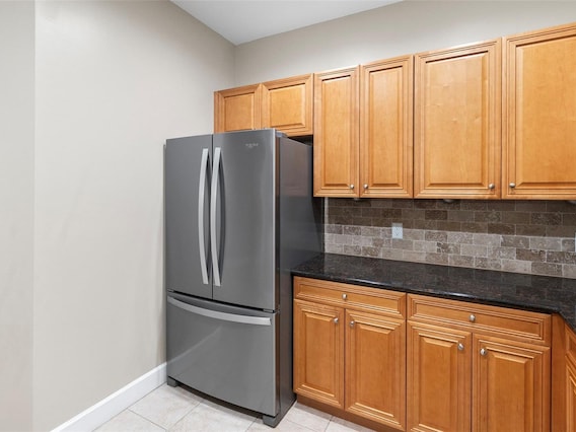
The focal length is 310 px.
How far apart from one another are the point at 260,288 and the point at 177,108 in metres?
1.58

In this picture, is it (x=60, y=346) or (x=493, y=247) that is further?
(x=493, y=247)

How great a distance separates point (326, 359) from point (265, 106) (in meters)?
1.95

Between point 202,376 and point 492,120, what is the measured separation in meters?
2.50

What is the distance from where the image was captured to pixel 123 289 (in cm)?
212

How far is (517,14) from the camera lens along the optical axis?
2033mm

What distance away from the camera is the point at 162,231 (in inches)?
93.8

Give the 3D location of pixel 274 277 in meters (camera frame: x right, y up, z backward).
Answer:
(-0.09, -0.38, -1.97)

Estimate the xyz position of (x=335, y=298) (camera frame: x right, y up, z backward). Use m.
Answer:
(0.30, -0.52, -1.97)

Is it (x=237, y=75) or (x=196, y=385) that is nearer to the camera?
(x=196, y=385)

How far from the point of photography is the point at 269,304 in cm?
198

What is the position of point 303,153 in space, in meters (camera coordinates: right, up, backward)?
(0.11, 0.46, -2.31)

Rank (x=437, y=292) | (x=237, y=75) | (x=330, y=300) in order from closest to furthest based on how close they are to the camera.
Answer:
(x=437, y=292)
(x=330, y=300)
(x=237, y=75)

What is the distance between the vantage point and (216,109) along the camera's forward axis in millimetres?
2836

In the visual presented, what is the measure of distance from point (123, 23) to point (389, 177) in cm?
204

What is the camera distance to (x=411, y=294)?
175 cm

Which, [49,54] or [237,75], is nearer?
[49,54]

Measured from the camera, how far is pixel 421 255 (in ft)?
7.74

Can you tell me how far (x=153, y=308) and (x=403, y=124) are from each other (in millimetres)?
2198

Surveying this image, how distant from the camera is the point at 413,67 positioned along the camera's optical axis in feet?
6.62

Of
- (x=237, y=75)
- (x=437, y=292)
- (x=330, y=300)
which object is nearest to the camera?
(x=437, y=292)

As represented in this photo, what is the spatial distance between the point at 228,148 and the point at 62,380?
167 centimetres

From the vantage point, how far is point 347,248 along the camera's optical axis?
264 cm
